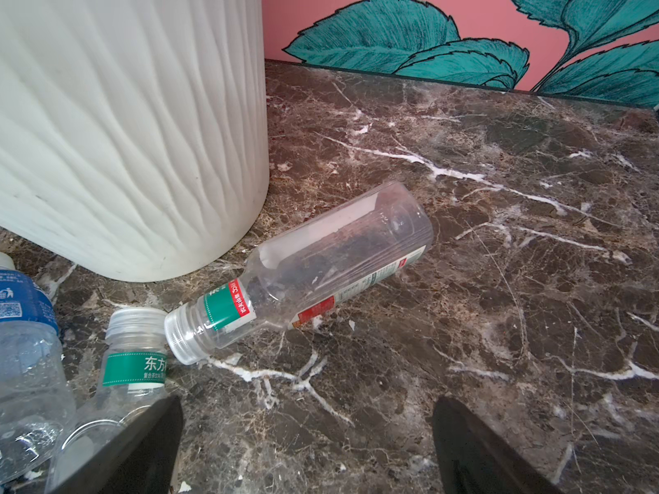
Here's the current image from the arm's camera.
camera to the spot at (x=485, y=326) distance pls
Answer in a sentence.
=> The distance between the lens and the spot at (x=485, y=326) is 9.9 inches.
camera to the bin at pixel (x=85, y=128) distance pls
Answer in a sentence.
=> The distance between the lens and the bin at pixel (x=85, y=128) is 4.1 inches.
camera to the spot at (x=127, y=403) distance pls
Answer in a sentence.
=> The distance between the lens and the spot at (x=127, y=403) is 6.2 inches.
